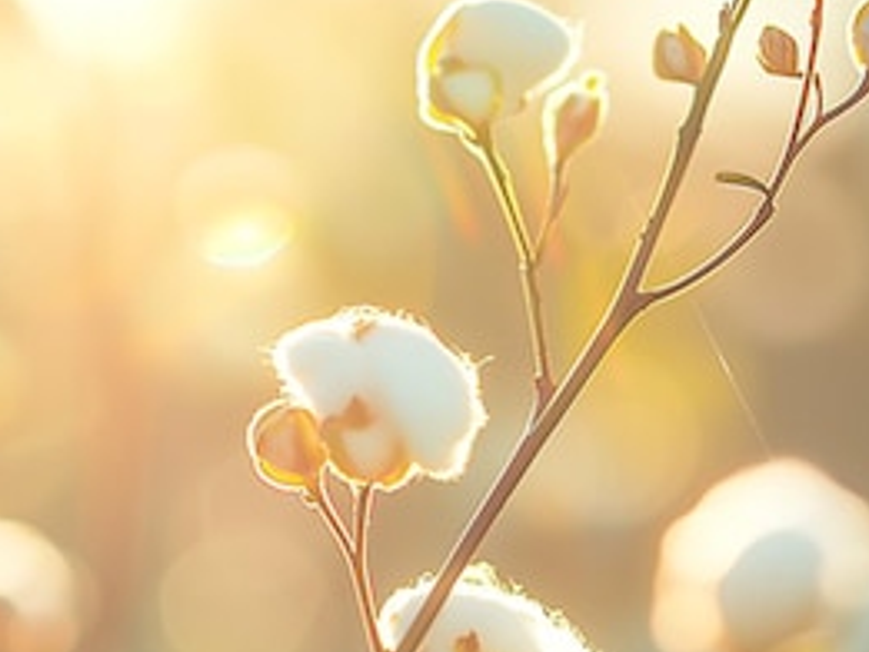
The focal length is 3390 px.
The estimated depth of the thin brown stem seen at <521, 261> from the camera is 0.840 m.
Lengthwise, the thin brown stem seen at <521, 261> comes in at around 0.064 m.
